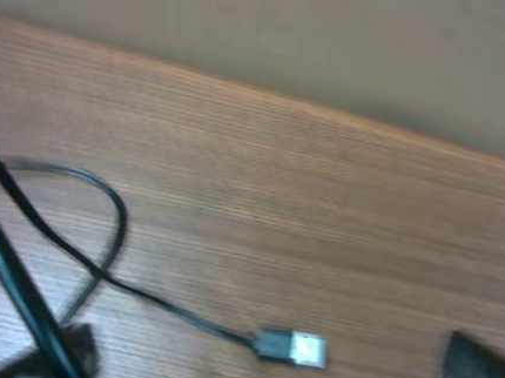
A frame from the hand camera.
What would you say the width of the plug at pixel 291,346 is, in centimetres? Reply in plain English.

The plug at pixel 291,346 measures 1.4 centimetres across.

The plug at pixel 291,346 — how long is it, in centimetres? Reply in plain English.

The longest side of the plug at pixel 291,346 is approximately 3.4 centimetres.

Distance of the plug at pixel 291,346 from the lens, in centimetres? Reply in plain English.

In this image, the depth of the plug at pixel 291,346 is roughly 17.1 centimetres.

